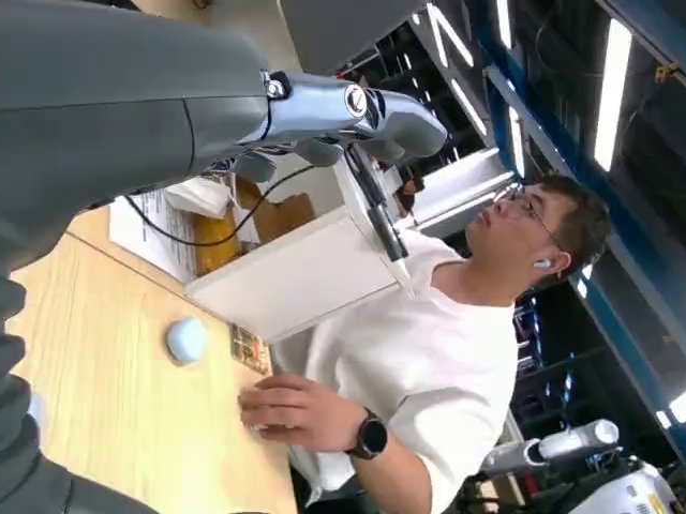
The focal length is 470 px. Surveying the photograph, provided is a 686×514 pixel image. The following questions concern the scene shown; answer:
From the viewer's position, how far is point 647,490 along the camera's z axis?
5.521ft

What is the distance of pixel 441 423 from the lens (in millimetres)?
668

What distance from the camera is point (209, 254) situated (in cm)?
61.8

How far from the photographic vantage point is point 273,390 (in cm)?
56.8

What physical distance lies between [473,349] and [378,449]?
0.808ft

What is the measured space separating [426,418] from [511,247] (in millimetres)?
308

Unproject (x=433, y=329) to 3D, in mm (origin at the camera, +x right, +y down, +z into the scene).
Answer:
(146, 118, 760)

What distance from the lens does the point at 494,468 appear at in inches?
74.90

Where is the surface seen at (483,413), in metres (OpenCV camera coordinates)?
(0.208, 0.232, 0.692)

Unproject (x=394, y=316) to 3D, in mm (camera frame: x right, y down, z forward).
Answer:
(87, 100, 787)

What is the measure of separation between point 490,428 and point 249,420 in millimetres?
365

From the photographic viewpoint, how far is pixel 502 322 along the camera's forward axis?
781mm

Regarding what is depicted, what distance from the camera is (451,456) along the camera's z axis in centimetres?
65.1

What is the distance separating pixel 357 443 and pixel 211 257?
0.303 meters

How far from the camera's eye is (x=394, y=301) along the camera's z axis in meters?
0.804

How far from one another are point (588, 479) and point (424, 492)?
1538 millimetres

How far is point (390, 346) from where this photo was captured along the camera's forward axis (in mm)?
760
